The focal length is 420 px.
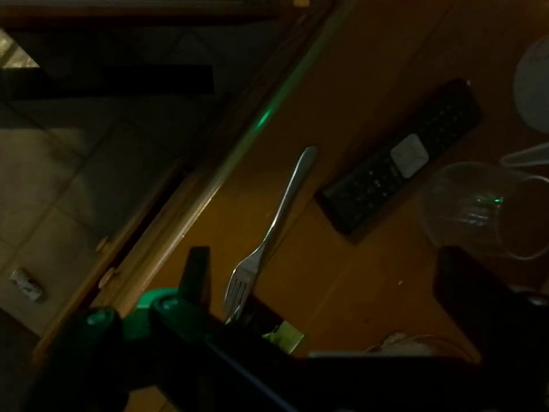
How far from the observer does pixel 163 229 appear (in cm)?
60.0

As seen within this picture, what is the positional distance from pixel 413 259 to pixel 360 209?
105 mm

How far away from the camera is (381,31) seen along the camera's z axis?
41.3 cm

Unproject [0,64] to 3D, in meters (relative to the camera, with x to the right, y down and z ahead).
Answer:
(-0.723, -0.375, 1.065)

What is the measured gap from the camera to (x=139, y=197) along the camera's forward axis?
1.228m

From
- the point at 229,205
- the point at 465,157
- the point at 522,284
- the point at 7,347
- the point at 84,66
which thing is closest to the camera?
the point at 229,205

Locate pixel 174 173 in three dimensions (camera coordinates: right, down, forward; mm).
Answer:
(-224, -73, 924)

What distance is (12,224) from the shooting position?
112.7cm

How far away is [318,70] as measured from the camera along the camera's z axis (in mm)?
396

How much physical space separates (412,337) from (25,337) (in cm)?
111.2

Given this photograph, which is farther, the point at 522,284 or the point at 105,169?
the point at 105,169

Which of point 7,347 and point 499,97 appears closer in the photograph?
point 499,97

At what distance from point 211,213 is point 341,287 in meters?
0.158

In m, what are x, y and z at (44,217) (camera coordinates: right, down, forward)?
(-0.655, 0.033, 1.152)

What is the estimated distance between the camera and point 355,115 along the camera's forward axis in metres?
0.416

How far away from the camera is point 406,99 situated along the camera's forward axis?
16.99 inches

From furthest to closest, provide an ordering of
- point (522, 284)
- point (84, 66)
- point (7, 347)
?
point (7, 347) → point (84, 66) → point (522, 284)

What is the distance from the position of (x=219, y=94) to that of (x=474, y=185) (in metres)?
0.921

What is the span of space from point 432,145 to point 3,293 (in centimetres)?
121.0

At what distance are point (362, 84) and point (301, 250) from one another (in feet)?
0.562

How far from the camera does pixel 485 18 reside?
449 mm

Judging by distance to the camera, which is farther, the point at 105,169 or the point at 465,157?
the point at 105,169

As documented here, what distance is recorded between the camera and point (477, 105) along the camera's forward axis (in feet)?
1.430
